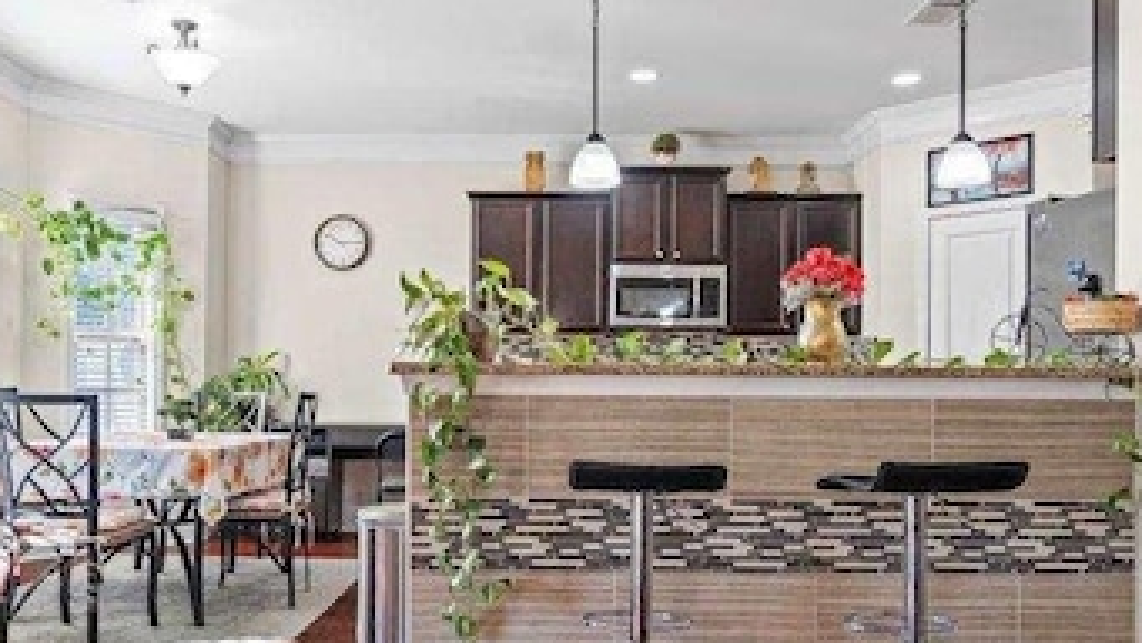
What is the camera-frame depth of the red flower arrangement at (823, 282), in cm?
315.6
